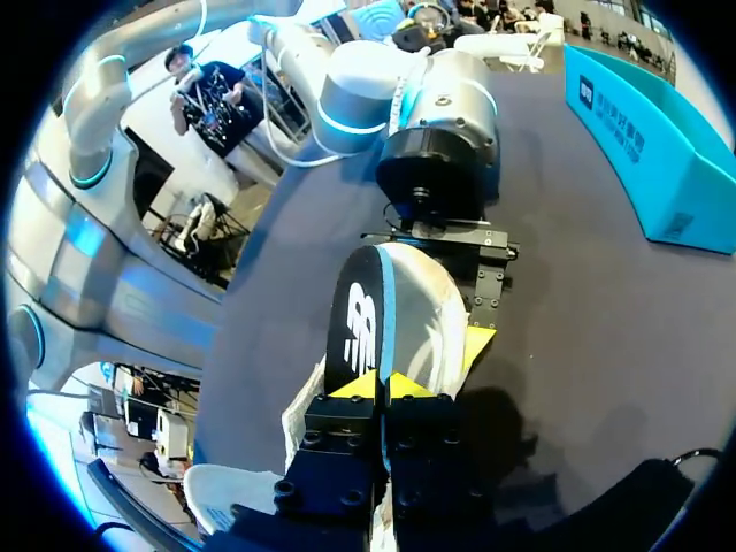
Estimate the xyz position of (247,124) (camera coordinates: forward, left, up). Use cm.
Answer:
(106.7, 83.0, 96.2)

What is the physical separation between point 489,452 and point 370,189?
353 millimetres

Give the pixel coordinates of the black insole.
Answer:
[355,317]

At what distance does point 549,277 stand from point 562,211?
0.092 meters

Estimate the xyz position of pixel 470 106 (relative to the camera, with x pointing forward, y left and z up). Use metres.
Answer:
(0.173, -0.082, 0.166)

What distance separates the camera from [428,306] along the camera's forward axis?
12.2 cm

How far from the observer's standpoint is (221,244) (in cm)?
195.7

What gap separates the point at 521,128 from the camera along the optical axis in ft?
0.952

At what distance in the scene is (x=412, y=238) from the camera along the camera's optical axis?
190 millimetres

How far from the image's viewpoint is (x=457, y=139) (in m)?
0.128

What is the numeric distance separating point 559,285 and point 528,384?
97 millimetres

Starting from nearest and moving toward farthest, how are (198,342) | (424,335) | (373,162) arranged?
(424,335) → (373,162) → (198,342)

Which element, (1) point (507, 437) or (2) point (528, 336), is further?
(2) point (528, 336)

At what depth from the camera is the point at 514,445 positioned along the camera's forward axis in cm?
14.5

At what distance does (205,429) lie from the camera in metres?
0.263

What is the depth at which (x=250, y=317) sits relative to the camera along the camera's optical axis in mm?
321

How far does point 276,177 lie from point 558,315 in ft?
5.909

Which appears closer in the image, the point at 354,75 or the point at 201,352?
the point at 354,75
